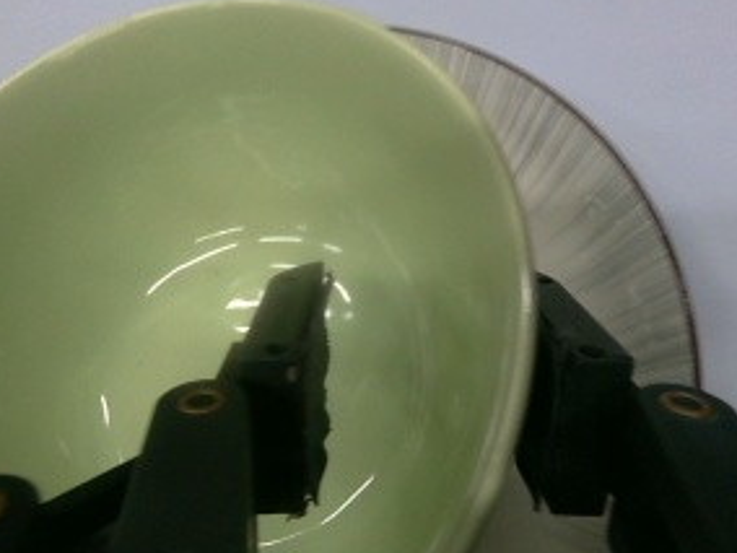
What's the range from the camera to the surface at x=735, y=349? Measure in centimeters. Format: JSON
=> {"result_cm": 13.5}
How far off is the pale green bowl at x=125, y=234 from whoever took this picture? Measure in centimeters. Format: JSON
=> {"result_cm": 16.2}
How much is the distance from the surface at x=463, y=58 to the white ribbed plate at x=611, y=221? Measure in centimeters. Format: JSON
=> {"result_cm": 5.6}
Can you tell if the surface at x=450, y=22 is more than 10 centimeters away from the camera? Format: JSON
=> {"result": true}
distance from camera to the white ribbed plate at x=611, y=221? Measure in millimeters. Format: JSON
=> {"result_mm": 123}
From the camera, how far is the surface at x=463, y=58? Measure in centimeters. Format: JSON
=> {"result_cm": 14.5}
